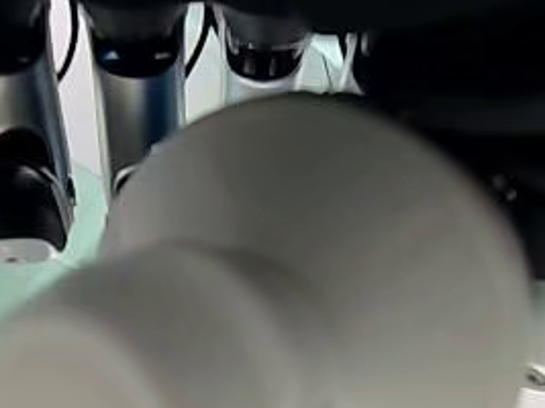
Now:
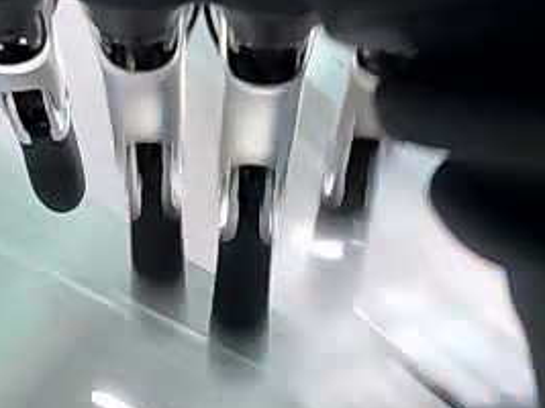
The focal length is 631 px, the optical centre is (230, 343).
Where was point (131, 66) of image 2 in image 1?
on the gripper
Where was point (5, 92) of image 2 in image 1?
moved
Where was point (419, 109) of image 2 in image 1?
on the gripper
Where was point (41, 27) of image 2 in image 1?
on the gripper
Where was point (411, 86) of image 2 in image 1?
on the gripper
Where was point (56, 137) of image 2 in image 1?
on the gripper
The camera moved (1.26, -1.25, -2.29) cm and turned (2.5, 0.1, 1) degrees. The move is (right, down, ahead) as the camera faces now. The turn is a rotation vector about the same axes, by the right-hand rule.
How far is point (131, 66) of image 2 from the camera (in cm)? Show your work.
In image 1: it moves with the camera, so can't triangulate
Depth by eye ~ 12.8 cm
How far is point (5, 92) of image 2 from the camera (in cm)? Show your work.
In image 1: it moved, so can't triangulate
Depth by eye ~ 13.6 cm
